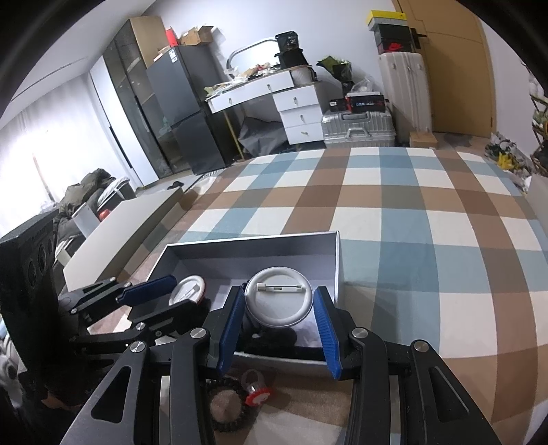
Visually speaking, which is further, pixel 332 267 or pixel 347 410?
pixel 332 267

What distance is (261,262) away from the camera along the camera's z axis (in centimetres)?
19.7

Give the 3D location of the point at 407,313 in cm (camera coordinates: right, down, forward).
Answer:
(10.9, 6.4, 14.9)

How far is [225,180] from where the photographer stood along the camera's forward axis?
0.48 m

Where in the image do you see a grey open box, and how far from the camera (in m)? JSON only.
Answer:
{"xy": [253, 248], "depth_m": 0.189}

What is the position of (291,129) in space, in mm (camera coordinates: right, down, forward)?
(89, -873, 1551)

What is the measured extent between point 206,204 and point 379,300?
0.37m

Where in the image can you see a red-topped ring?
[257,394]

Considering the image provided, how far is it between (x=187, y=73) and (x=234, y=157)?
102.7cm

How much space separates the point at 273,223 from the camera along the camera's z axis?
29.8 cm

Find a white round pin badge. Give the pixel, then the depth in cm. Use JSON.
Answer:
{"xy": [278, 300], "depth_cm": 12.5}

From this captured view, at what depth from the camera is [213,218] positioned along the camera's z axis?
14.24 inches

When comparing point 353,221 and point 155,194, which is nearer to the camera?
point 353,221

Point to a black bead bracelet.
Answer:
[223, 407]

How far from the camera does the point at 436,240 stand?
0.621 feet

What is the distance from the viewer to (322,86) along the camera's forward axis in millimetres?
1413

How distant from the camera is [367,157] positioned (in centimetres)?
37.8

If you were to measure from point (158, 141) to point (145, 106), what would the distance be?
501mm

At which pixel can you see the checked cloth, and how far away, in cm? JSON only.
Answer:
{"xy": [411, 212], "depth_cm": 23.3}

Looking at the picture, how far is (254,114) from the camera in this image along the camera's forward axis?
193.9cm

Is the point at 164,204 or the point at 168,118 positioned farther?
the point at 168,118

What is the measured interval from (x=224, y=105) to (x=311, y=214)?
1.76 m
